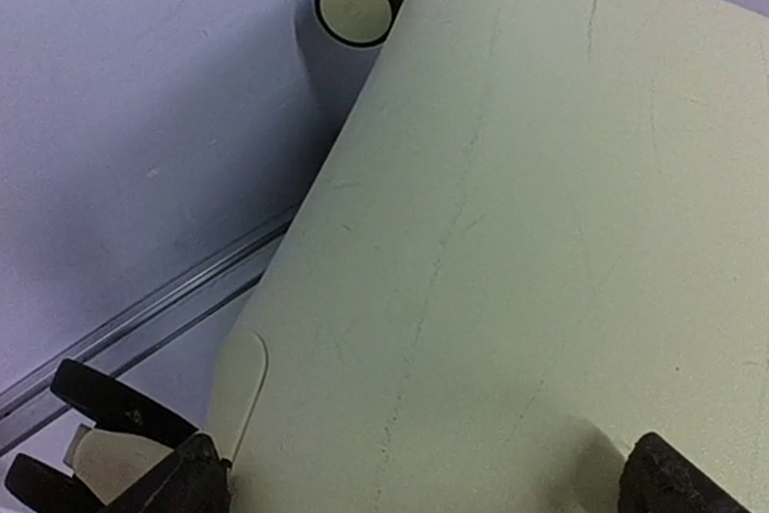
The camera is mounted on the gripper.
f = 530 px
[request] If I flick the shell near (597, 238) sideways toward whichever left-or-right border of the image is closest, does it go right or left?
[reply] right
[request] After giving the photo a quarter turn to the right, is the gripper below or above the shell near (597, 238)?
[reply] above
